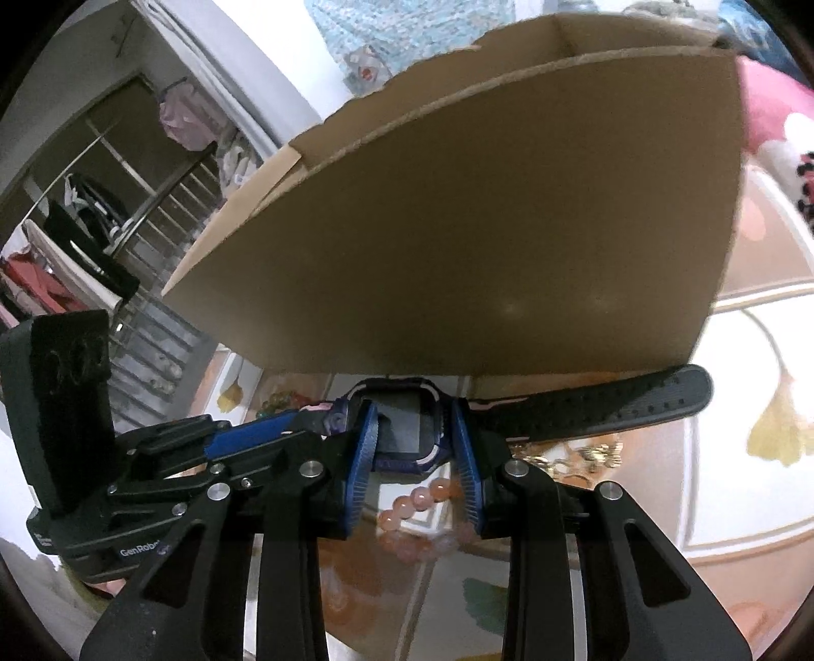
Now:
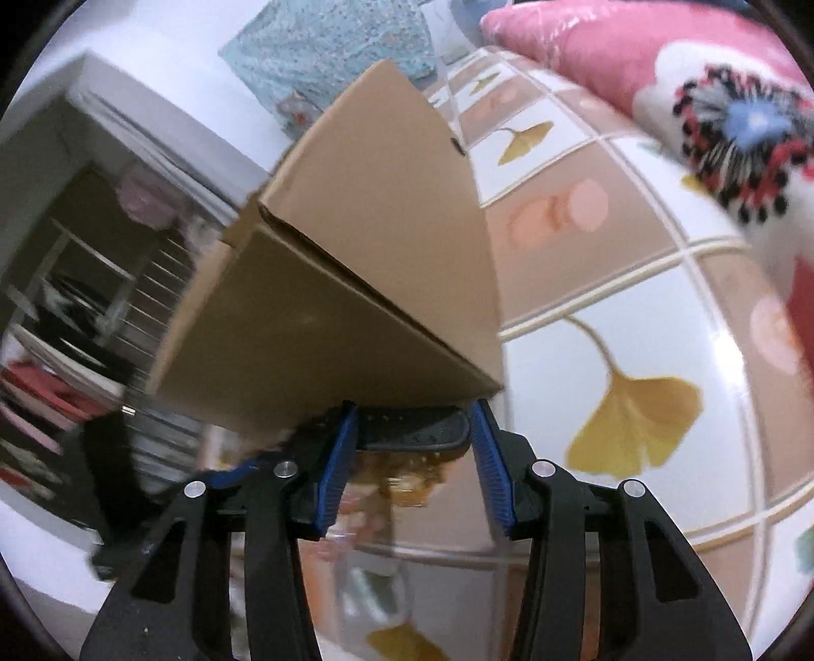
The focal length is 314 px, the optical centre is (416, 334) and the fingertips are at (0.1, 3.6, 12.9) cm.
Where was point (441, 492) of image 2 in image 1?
[614, 475]
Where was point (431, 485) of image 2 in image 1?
[606, 468]
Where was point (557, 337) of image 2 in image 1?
[733, 326]
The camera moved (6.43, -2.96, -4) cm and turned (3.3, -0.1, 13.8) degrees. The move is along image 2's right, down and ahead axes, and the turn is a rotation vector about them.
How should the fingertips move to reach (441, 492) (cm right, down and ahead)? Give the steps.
In image 1: (614, 475)
Lens distortion: too large to triangulate
Depth by eye ≈ 11.7 cm
Right of the camera ≈ 1.0 cm
Down from the camera ≈ 6.5 cm
From the fingertips = (right, down, depth) - fingertips = (1.0, 6.5, 11.7) - (0.1, 3.6, 12.9) = (0.9, 2.9, -1.2) cm
Between the fingers? no
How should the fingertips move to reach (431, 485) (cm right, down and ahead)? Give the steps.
In image 1: (606, 468)
Lens distortion: too large to triangulate
Depth by eye ≈ 12.1 cm
Right of the camera ≈ 0.6 cm
Down from the camera ≈ 6.3 cm
From the fingertips = (right, down, depth) - fingertips = (0.6, 6.3, 12.1) - (0.1, 3.6, 12.9) = (0.5, 2.7, -0.8) cm
Between the fingers? no
